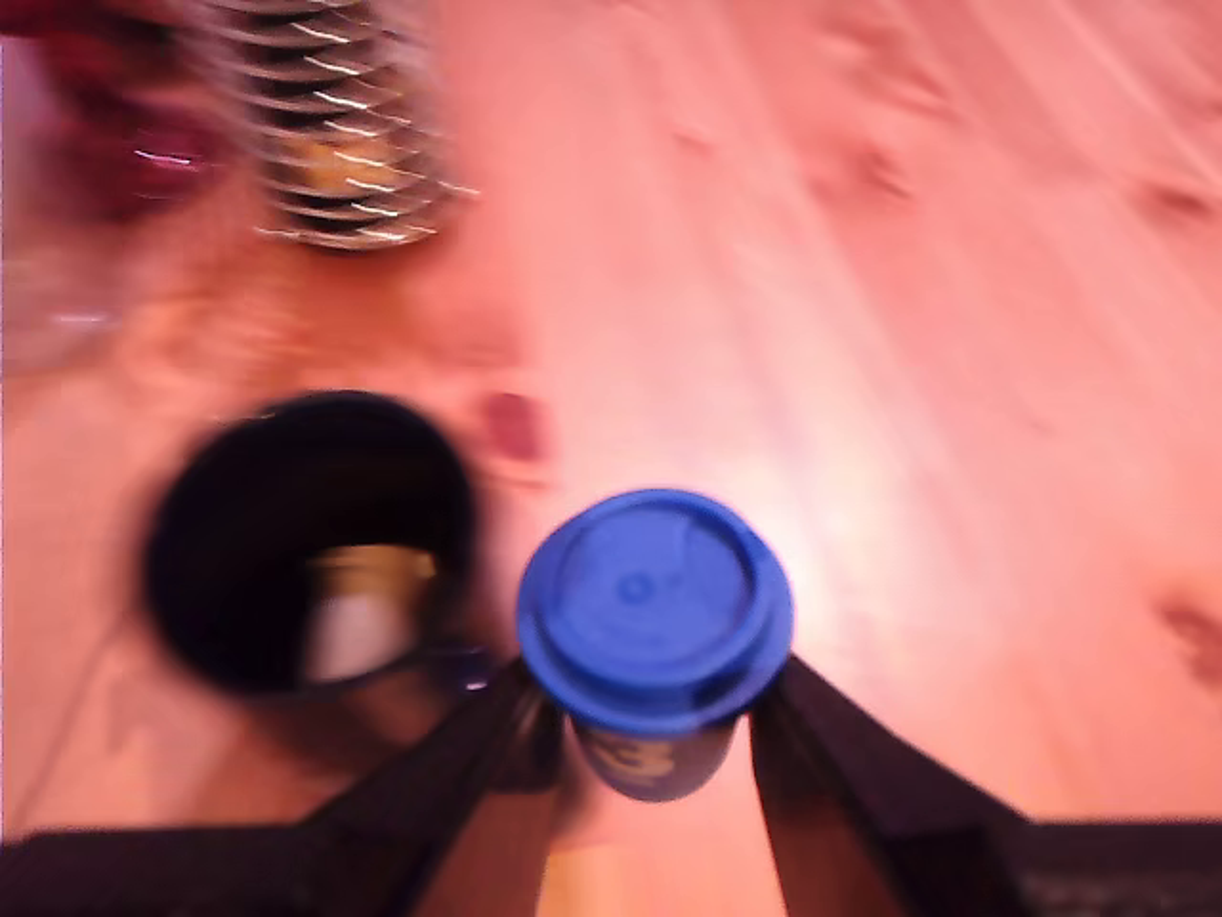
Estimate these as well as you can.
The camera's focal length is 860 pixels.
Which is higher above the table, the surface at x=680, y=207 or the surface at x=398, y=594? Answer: the surface at x=398, y=594
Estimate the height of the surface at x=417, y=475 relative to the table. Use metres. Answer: 0.075 m
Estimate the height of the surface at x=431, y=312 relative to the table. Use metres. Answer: 0.000 m
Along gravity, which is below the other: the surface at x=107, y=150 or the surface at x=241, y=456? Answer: the surface at x=107, y=150
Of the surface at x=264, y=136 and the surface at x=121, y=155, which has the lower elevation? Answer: the surface at x=121, y=155
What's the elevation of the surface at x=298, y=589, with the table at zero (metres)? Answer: 0.034 m
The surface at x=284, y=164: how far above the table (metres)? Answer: 0.047 m
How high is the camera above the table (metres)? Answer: 0.263 m
